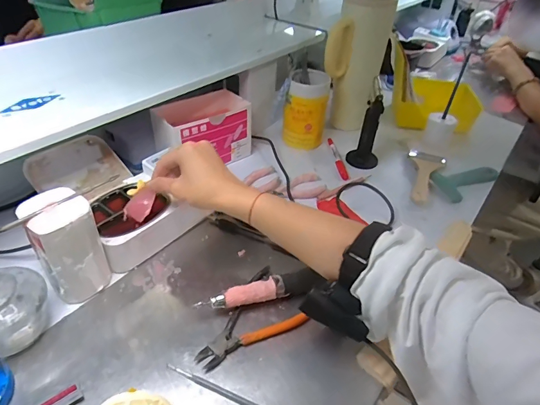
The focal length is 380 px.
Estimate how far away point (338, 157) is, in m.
0.720
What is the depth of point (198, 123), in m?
0.631
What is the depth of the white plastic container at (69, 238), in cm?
44.2
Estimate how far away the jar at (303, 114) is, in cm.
74.2
